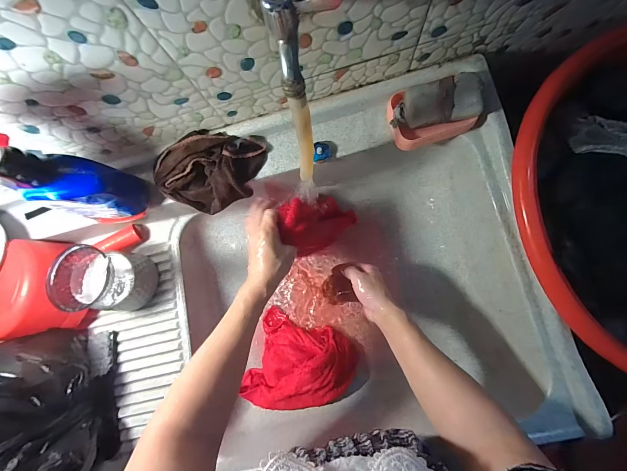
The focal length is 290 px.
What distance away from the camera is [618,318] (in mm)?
410

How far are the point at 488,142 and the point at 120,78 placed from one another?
50.8 cm

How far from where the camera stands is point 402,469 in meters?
0.254

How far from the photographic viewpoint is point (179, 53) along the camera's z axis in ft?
1.062

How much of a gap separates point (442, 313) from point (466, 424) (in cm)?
27.8

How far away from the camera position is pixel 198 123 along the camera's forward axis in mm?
459

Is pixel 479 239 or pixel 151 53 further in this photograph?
pixel 479 239

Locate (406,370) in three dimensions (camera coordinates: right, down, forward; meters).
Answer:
(0.136, 0.196, 0.427)

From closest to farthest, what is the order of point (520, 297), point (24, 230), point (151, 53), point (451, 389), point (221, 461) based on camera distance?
point (151, 53) < point (451, 389) < point (520, 297) < point (221, 461) < point (24, 230)

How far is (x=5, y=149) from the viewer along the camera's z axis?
320 mm

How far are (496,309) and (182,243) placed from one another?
1.954ft

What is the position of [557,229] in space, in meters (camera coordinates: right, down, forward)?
(0.355, -0.009, 0.426)

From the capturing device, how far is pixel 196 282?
596 mm

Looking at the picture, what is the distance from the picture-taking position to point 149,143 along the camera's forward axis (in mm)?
477

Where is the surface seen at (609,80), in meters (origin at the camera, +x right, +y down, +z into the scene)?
(0.481, -0.251, 0.475)

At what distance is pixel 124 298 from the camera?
49.2 centimetres

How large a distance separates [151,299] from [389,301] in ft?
1.431

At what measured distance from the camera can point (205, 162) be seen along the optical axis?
0.479 meters

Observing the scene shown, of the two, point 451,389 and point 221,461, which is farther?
point 221,461

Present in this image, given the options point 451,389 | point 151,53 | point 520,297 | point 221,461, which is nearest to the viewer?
point 151,53

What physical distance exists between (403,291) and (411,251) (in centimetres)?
8.8

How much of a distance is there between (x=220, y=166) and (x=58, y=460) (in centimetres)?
45.7

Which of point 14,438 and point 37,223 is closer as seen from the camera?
point 14,438
